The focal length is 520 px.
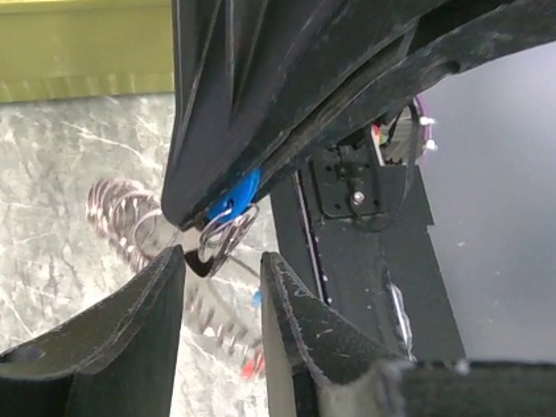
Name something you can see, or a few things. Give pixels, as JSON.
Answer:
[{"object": "keyring", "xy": [225, 234]}]

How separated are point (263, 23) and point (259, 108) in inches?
0.95

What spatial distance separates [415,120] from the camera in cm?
55.9

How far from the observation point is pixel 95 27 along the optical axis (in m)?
0.38

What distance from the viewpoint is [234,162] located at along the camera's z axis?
12.3 centimetres

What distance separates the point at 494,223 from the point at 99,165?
396 mm

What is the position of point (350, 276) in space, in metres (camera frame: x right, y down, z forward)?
(0.066, 0.063, 0.485)

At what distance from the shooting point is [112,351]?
0.08 meters

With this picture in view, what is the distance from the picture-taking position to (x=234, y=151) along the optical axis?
123 millimetres

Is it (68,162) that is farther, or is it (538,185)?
(538,185)

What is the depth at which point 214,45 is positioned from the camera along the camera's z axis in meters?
0.14

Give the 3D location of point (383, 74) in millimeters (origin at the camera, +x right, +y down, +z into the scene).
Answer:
(22, -29, 111)

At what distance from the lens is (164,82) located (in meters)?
0.48

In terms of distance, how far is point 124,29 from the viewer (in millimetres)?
388

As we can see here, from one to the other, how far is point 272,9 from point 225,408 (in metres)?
0.37

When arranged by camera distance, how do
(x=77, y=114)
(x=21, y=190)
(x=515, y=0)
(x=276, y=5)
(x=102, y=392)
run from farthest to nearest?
(x=77, y=114)
(x=21, y=190)
(x=276, y=5)
(x=515, y=0)
(x=102, y=392)

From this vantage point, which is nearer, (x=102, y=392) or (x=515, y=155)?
(x=102, y=392)

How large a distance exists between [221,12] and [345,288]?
1.221ft
